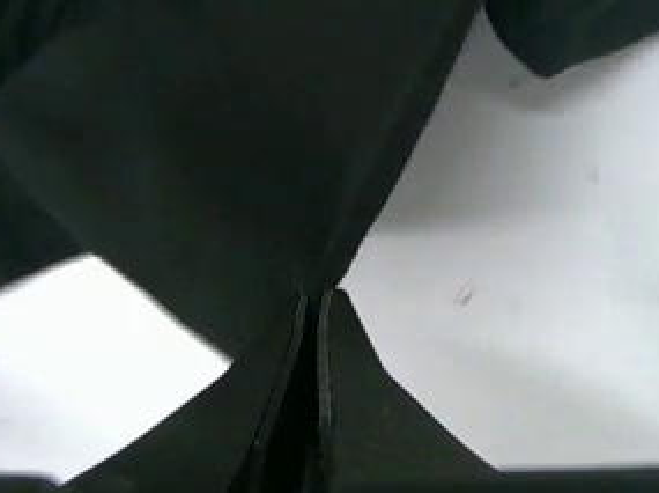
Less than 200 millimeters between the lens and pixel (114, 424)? No.
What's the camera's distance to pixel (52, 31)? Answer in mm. 335 millimeters.
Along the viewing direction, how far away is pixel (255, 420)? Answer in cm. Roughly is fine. 9 centimeters.
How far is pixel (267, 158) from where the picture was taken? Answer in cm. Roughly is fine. 27 centimeters.
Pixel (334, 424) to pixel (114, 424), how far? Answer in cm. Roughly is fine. 27 centimeters.
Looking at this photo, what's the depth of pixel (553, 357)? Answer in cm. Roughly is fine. 24 centimeters.
